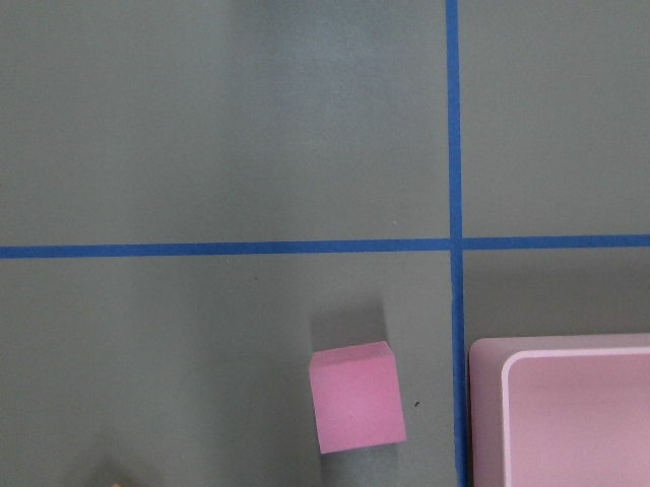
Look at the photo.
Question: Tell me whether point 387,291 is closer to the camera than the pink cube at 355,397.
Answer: No.

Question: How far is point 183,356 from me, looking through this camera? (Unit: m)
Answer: 0.39

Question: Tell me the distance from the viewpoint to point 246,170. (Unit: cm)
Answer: 39

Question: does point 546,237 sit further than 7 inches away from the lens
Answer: Yes.

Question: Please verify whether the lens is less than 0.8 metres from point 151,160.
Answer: Yes.

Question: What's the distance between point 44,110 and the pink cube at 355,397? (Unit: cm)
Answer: 35

